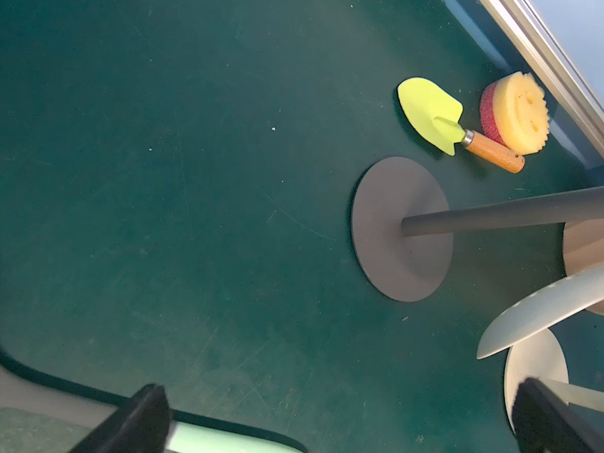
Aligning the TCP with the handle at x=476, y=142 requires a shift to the right.
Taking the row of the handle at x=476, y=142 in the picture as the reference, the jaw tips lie below it.
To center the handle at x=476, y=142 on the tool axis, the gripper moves 15.8 cm right and 4.8 cm down.
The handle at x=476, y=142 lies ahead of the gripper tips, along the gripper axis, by 32.1 cm.
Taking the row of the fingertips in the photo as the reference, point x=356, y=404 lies below it.
